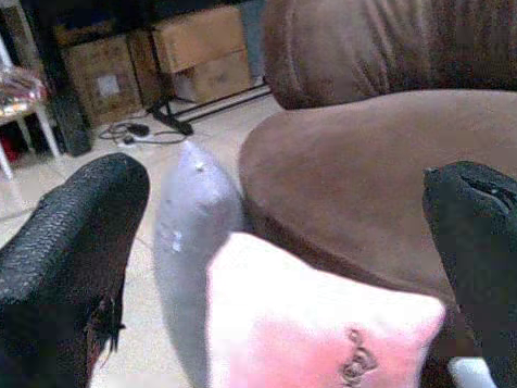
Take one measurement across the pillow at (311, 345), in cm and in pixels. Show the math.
Physical span: about 24.1 cm
Opposite edges: (209, 310), (418, 382)
Span in the image = sqrt((418 - 209)^2 + (382 - 310)^2) = 221 px
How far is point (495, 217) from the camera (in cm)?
7.4
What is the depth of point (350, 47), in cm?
82.4
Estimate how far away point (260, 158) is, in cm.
67.5
